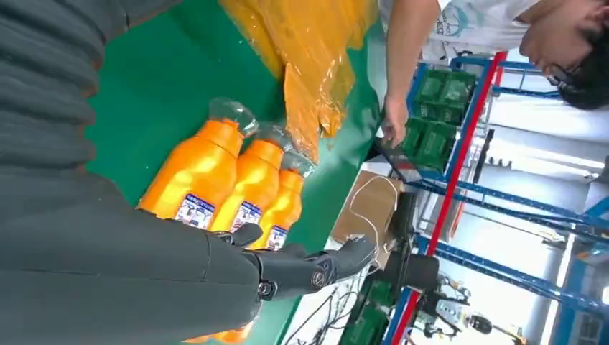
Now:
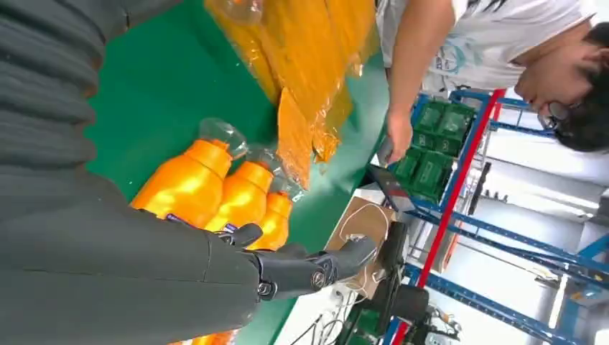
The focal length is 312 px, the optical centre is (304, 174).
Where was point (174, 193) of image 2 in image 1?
[191, 173]
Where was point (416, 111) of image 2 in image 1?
[417, 82]
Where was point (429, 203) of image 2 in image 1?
[433, 174]
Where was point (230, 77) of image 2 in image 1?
[234, 56]
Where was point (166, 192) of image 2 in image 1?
[183, 172]
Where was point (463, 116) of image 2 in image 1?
[464, 84]
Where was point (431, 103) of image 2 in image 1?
[431, 73]
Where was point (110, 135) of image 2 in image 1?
[124, 120]
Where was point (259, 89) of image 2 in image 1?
[263, 66]
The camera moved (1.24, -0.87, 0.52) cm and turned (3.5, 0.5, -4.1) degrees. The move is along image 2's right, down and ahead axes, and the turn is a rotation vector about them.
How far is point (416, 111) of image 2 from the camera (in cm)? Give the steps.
In image 1: (417, 82)
Lens distortion: small
With the camera's turn undone = (417, 82) rotated by (-3.5, -0.5, 4.1) degrees = (418, 111)
Disparity in x = 418 - 416 = 2 px, too small to triangulate
Depth by eye ≈ 299.9 cm
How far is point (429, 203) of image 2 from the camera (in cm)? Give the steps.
In image 1: (433, 174)
Lens distortion: small
With the camera's turn undone = (433, 174) rotated by (-3.5, -0.5, 4.1) degrees = (429, 202)
Disparity in y = 202 - 203 = -1 px, too small to triangulate
Depth by eye ≈ 256.1 cm
